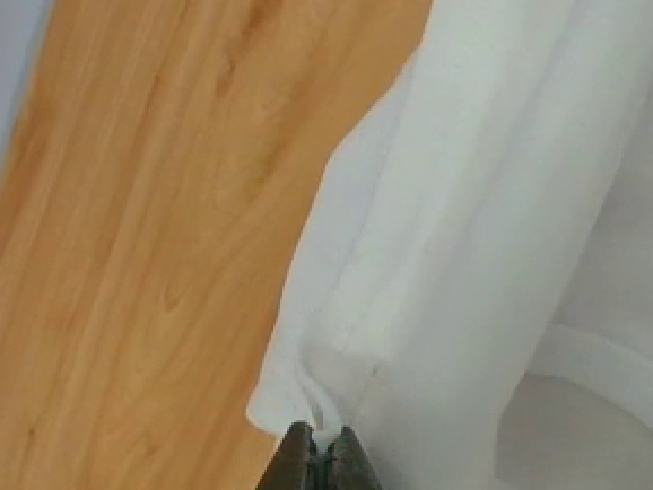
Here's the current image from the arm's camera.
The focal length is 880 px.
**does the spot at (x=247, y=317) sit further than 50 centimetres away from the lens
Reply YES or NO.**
NO

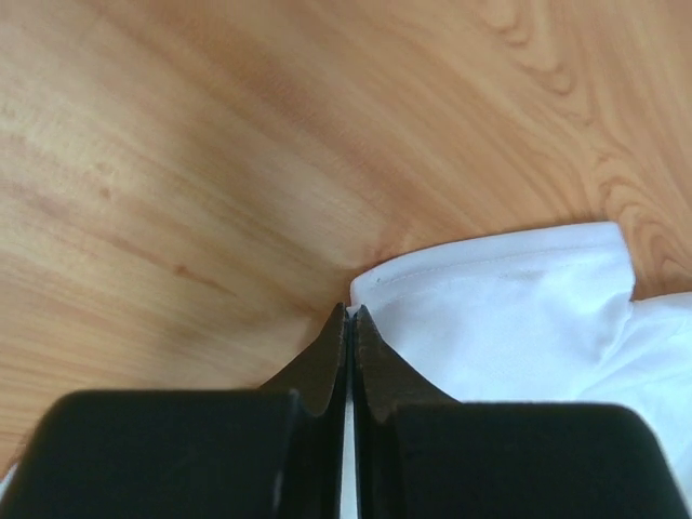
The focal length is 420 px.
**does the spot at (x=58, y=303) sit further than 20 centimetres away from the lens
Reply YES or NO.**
NO

